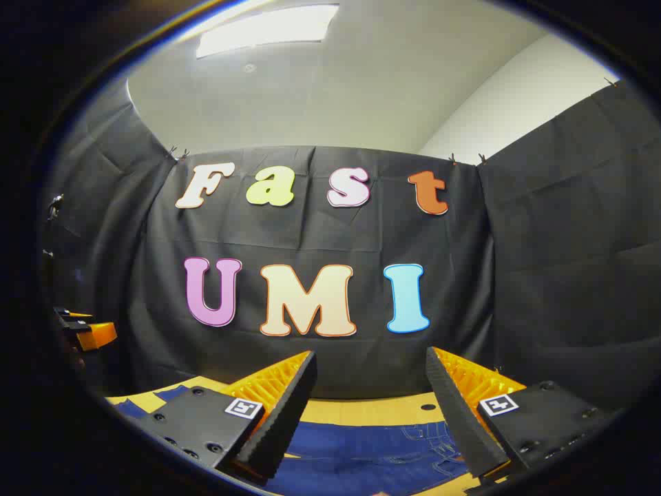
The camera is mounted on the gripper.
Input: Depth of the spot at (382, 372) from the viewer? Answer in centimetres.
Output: 68.8 centimetres.
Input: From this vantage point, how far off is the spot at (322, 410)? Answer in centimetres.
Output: 60.0 centimetres.
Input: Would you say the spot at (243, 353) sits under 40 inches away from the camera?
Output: Yes.
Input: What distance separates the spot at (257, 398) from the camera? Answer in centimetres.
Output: 8.9 centimetres.
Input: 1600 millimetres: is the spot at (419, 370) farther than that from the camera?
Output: No.
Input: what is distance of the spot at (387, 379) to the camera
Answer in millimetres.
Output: 680 millimetres.
